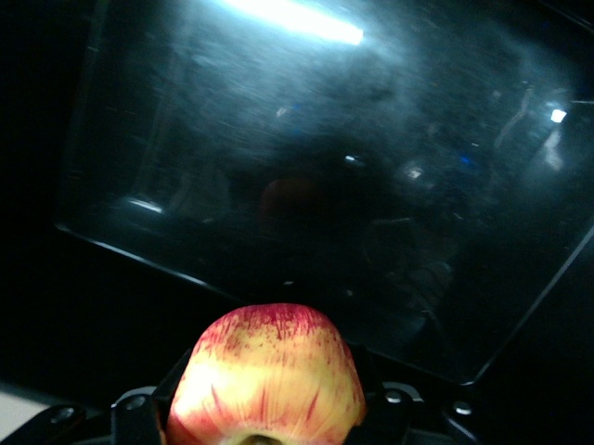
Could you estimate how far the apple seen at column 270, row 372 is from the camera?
The depth is 10.7 centimetres.
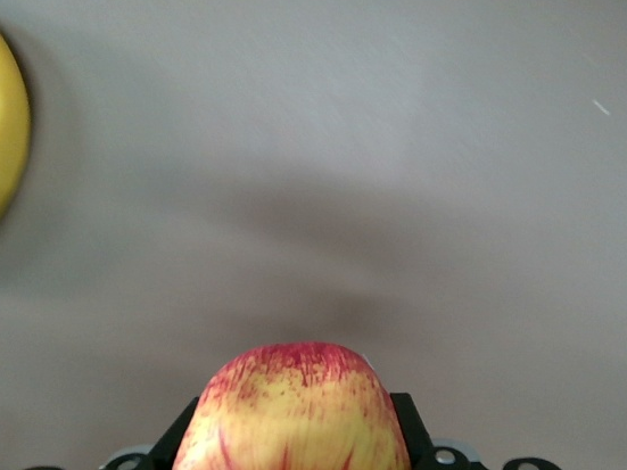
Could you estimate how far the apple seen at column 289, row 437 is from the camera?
The depth is 10.3 centimetres.
